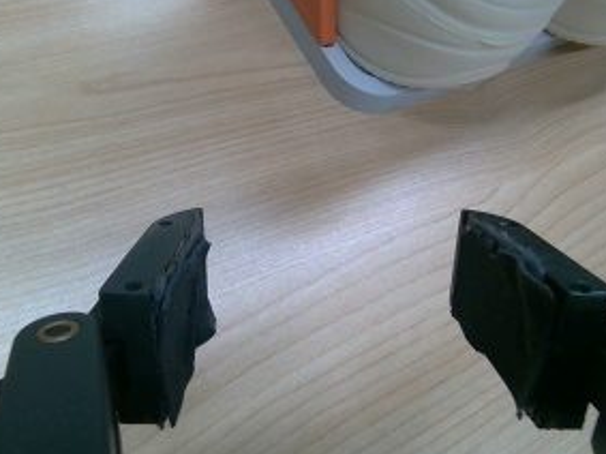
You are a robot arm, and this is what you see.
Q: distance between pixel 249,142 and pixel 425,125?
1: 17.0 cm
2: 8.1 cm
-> 2
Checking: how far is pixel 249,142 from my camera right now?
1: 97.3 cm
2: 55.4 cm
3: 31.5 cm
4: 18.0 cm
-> 4
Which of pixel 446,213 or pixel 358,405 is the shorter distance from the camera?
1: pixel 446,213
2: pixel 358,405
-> 2
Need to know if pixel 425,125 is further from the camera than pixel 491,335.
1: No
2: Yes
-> 2
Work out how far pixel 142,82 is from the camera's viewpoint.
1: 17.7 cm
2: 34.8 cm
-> 1
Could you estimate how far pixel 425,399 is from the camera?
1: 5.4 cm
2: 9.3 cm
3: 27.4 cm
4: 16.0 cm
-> 4
